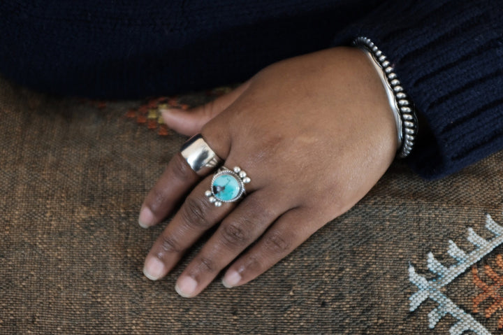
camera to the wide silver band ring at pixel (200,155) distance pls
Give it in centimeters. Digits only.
38.3

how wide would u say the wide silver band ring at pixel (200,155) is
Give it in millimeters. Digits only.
21

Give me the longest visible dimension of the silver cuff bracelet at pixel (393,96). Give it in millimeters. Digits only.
65

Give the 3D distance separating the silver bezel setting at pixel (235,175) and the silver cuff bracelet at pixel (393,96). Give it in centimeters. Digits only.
9.7

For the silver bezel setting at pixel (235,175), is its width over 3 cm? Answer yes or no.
no

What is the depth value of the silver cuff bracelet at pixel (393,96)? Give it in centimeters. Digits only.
38.6

